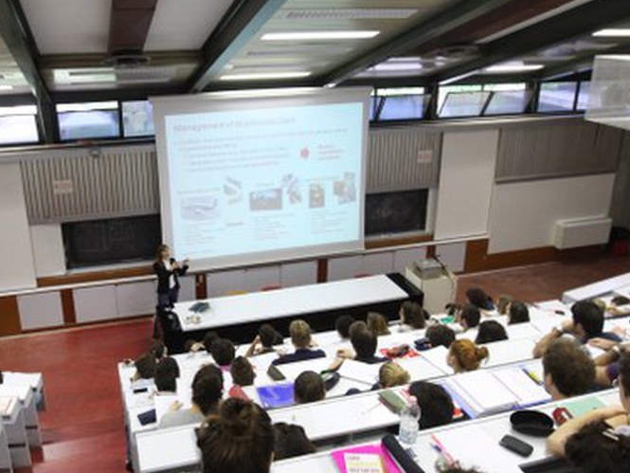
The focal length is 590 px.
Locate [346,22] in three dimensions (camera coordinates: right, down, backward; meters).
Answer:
(0.31, -2.08, -5.81)

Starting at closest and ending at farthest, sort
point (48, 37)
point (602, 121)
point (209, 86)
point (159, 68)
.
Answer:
point (602, 121) < point (48, 37) < point (159, 68) < point (209, 86)

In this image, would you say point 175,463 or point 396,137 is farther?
point 396,137

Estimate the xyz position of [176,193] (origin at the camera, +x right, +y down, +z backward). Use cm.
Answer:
(-190, -58, -819)

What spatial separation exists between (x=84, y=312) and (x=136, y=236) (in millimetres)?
1345

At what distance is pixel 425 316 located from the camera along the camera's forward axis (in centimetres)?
684

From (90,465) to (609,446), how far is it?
484cm

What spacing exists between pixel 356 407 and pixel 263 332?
2.56 m

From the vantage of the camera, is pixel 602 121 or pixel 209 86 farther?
pixel 209 86

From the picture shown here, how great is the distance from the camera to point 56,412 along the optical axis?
6.65 m

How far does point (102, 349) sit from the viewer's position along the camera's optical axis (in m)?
8.16

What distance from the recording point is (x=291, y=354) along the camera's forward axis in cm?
540

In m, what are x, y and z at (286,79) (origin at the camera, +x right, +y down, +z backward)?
(-0.43, -2.37, -9.01)

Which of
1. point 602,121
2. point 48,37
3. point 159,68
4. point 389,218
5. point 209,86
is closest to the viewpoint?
point 602,121

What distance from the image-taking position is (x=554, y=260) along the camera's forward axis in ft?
37.3

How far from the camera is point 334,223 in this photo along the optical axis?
30.5 feet

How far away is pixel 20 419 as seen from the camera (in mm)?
5213

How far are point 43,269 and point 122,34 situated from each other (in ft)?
14.8

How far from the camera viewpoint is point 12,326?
27.7 ft

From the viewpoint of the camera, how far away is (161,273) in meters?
7.85

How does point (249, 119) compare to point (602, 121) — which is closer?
point (602, 121)

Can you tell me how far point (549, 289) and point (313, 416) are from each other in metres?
7.82

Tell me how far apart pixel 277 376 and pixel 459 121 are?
6.63 metres
